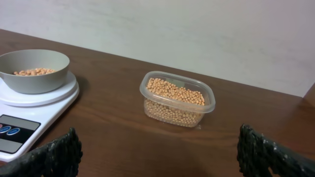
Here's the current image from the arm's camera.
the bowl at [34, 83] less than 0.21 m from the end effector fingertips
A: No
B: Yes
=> A
